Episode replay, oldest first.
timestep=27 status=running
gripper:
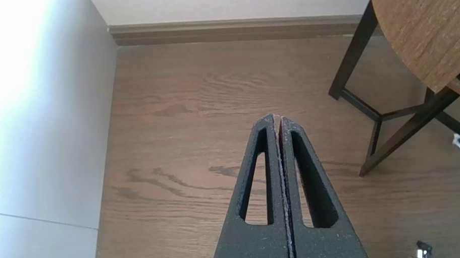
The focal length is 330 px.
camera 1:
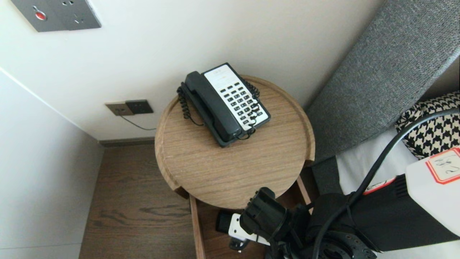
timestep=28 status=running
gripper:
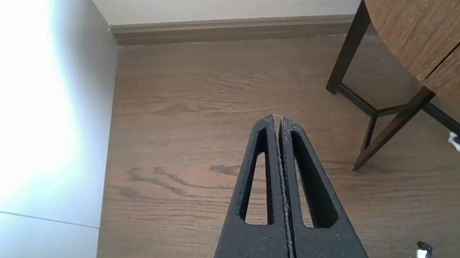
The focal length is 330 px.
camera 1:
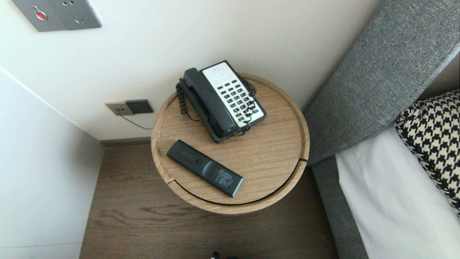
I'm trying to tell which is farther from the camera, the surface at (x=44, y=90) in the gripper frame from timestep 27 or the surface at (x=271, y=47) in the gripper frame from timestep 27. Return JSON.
{"estimate": "surface at (x=271, y=47) in the gripper frame from timestep 27"}
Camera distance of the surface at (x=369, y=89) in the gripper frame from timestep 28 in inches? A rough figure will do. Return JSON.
{"estimate_in": 33}
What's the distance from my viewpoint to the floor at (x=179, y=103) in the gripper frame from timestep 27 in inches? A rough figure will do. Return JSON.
{"estimate_in": 34}
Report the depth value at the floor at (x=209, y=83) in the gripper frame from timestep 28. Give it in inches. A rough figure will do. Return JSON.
{"estimate_in": 35}
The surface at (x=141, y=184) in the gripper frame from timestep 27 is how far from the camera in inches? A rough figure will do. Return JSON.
{"estimate_in": 31}
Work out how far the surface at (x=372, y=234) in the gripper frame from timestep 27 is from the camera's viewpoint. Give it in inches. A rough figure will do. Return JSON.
{"estimate_in": 28}
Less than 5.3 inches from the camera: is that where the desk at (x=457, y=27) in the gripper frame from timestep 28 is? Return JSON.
{"estimate": false}
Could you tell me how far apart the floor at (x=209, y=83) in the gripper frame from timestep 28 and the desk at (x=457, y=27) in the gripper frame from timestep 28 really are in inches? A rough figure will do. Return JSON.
{"estimate_in": 25}
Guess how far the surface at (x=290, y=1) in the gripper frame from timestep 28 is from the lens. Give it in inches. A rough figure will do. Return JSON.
{"estimate_in": 32}
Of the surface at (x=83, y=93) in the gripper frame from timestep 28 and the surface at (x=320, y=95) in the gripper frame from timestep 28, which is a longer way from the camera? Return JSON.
{"estimate": "surface at (x=320, y=95) in the gripper frame from timestep 28"}
